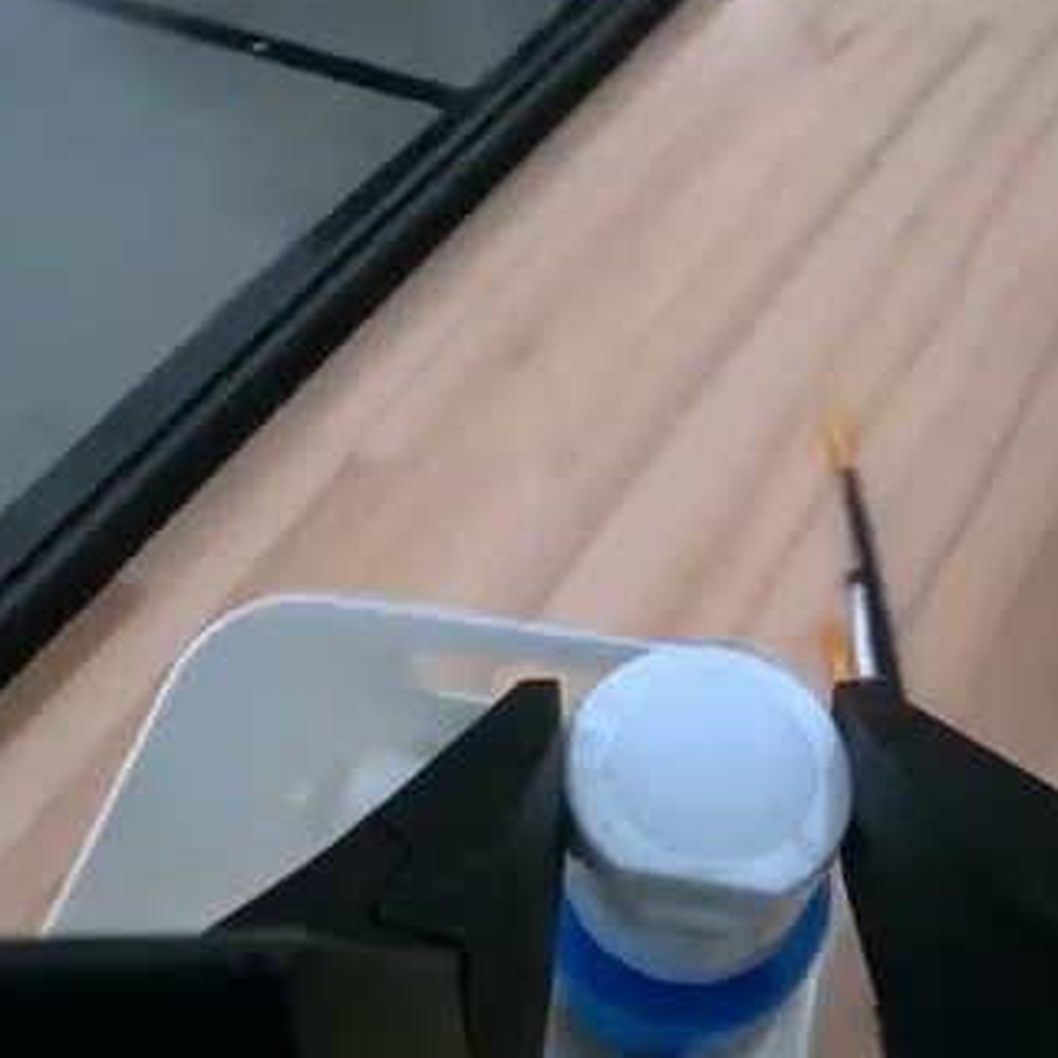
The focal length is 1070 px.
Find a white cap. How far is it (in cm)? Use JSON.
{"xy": [710, 792], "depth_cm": 9.7}
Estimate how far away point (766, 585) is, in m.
0.310
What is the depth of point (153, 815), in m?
0.214
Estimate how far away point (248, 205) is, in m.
1.884
